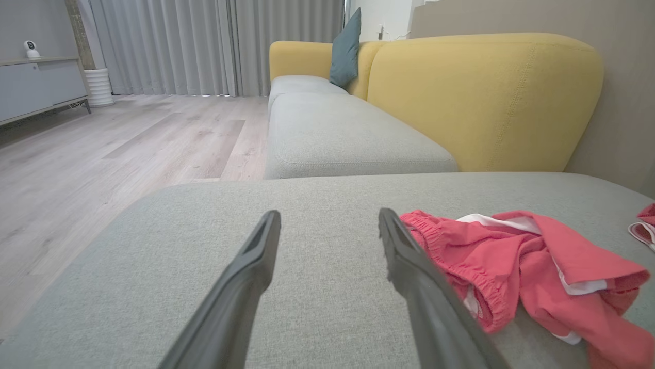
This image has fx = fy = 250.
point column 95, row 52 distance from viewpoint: 2.86 metres
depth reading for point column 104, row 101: 2.63 metres
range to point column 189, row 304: 0.23 metres
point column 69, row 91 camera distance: 2.11 metres
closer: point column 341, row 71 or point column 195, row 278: point column 195, row 278
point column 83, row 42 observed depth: 2.45 metres
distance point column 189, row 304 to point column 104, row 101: 3.43 metres
